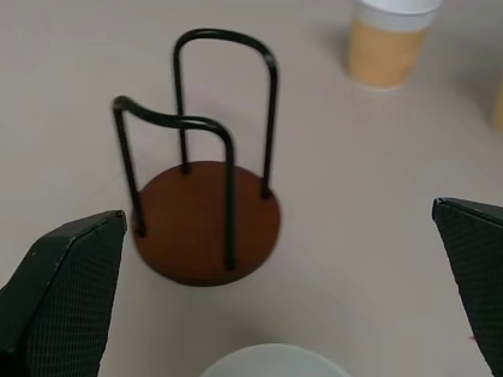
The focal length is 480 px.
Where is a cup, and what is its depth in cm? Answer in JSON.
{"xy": [379, 53], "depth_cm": 40.1}
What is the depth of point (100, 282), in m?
0.087
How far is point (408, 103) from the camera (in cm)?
41.7
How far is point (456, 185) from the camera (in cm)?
34.7
